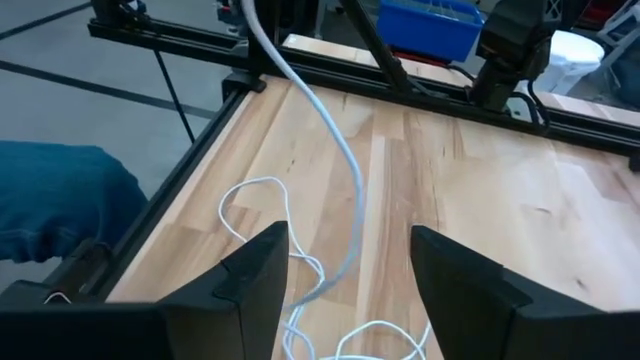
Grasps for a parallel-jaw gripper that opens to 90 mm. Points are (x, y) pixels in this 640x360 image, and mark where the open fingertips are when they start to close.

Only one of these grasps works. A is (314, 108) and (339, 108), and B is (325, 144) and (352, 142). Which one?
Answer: B

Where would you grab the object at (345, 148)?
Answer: [[333, 156], [356, 154]]

